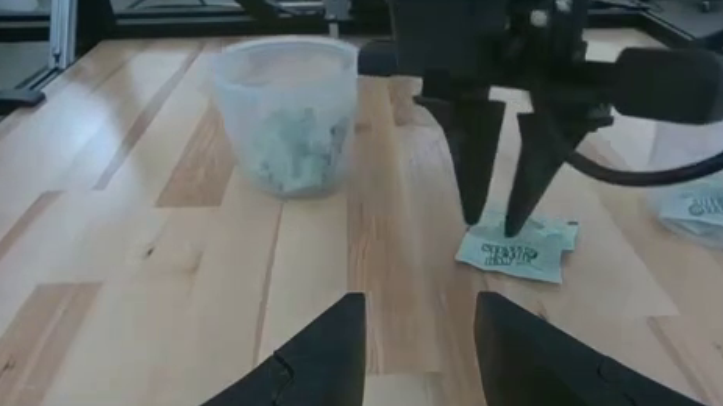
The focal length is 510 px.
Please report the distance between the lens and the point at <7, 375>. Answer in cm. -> 23.9 cm
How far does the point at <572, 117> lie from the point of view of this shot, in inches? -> 9.2 in
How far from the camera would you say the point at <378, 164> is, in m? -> 0.398 m
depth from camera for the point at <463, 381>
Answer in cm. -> 23.1 cm
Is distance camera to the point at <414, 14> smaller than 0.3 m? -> yes
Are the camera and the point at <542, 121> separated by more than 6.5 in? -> yes
